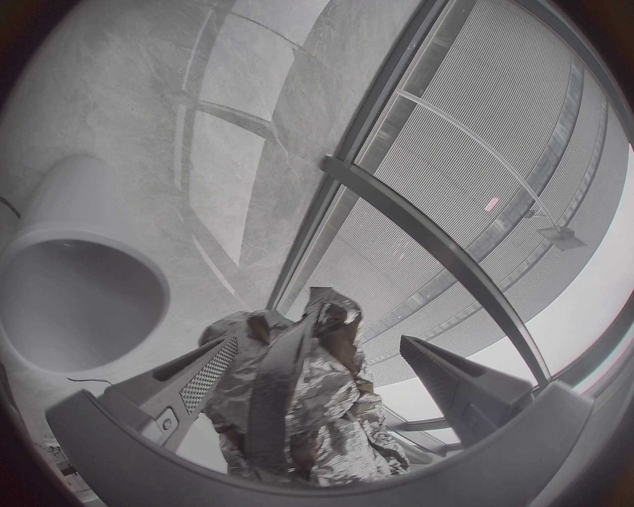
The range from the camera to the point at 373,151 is 0.64 m.
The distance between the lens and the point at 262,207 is 0.56 m.
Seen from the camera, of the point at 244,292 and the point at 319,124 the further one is the point at 244,292.
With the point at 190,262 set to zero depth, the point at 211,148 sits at -0.16 m.
